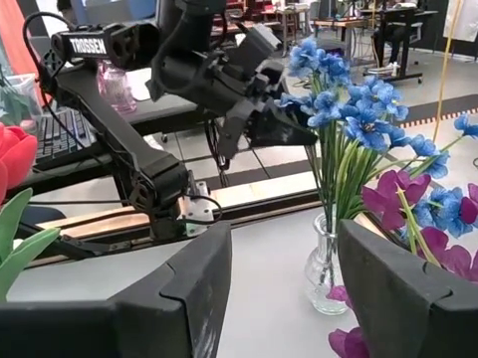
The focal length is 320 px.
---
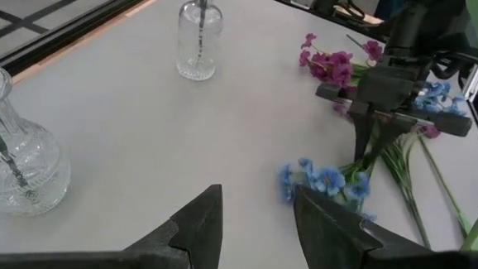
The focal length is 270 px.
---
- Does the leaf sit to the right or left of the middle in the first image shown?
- left
